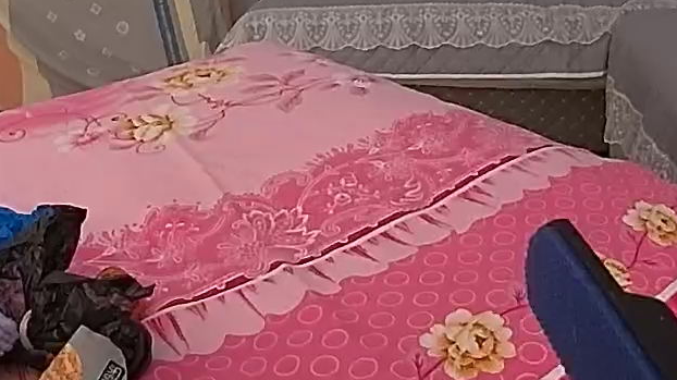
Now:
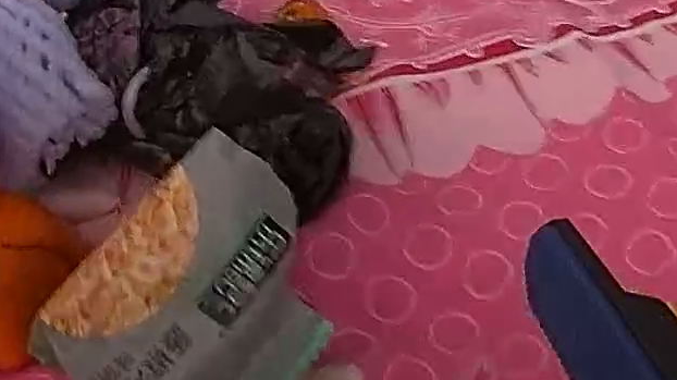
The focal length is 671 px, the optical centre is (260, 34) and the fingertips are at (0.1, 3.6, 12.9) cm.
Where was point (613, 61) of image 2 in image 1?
[306, 276]
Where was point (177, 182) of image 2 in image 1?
[68, 350]
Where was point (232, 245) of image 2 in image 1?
[100, 374]
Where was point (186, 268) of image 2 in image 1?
out of view
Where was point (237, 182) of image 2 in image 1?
[97, 346]
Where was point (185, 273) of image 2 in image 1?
out of view
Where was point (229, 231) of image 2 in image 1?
[97, 367]
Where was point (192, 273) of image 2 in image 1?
out of view
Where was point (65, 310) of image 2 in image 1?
out of view
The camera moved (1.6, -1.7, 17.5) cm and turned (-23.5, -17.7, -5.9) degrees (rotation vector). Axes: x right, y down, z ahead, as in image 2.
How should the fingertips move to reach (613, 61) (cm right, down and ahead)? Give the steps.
Match in image 1: (306, 276)
Lens distortion: too large to triangulate
Depth ~ 22.6 cm
Right of the camera ~ 13.2 cm
Down from the camera ~ 1.0 cm
Offset = (right, down, depth) - fingertips = (13.2, 1.0, 22.6) - (0.1, 3.6, 12.9) = (13.1, -2.6, 9.7) cm
Between the fingers? no
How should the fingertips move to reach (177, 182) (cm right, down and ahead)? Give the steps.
Match in image 1: (68, 350)
Lens distortion: too large to triangulate
Depth ~ 14.1 cm
Right of the camera = (x - centre x) * depth / focal length = (177 - 260) * 14.1 / 671 = -1.7 cm
Down from the camera = (y - centre y) * depth / focal length = (182 - 34) * 14.1 / 671 = 3.1 cm
Offset = (right, down, depth) - fingertips = (-1.7, 3.1, 14.1) - (0.1, 3.6, 12.9) = (-1.8, -0.5, 1.2) cm
Between the fingers? maybe
